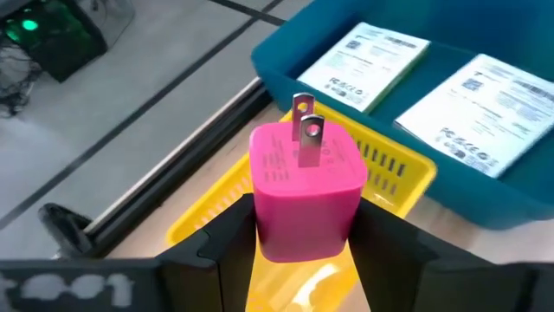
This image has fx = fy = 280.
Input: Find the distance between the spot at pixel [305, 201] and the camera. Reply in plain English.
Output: From the lens, the spot at pixel [305, 201] is about 8.1 centimeters away.
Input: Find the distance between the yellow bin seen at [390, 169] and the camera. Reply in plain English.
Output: From the lens, the yellow bin seen at [390, 169] is about 20.2 centimeters away.
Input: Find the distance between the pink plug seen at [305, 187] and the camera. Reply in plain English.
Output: From the lens, the pink plug seen at [305, 187] is about 8.0 centimeters away.
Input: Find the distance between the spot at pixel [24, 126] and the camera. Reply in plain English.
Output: From the lens, the spot at pixel [24, 126] is about 195.9 centimeters away.
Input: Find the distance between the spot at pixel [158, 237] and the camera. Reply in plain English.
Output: From the lens, the spot at pixel [158, 237] is about 25.7 centimeters away.
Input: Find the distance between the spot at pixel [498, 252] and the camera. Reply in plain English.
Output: From the lens, the spot at pixel [498, 252] is about 19.3 centimeters away.
